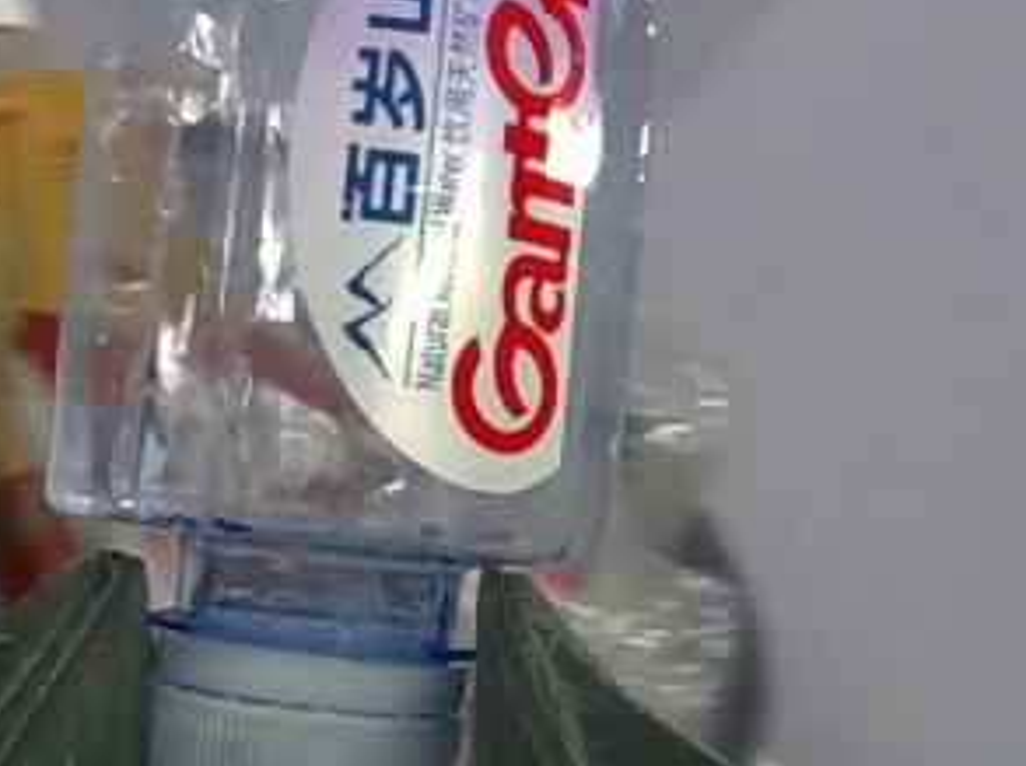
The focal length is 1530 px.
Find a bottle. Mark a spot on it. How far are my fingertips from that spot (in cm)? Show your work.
Where the fingertips would meet: at (308, 591), depth ≈ 14.9 cm
Bottle: at (362, 159), depth ≈ 13.1 cm
Ahead = object depth − fingertip depth = 13.1 − 14.9 = -1.8 cm
Right of the fingertips ≈ 0.5 cm
Down from the fingertips ≈ -3.9 cm
Straight-line distance = √(ahead² + right² + down²) = √((-1.8)² + 0.5² + (-3.9)²) = 4.3 cm
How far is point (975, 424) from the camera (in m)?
0.841
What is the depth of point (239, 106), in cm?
13.2
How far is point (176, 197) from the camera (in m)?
0.132
